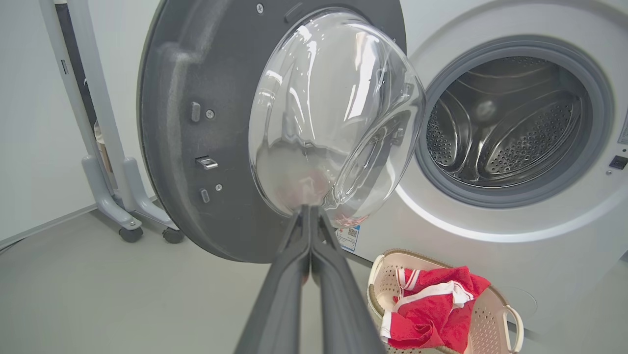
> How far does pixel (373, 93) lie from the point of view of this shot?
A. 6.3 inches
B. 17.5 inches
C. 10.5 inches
C
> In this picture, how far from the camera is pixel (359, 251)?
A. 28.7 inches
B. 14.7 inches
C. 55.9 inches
A
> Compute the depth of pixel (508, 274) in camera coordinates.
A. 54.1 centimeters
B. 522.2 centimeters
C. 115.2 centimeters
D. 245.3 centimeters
A
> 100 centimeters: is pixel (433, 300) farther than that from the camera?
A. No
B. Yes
A
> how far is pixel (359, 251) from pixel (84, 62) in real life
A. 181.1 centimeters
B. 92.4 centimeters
B
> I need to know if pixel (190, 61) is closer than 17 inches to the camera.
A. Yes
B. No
A
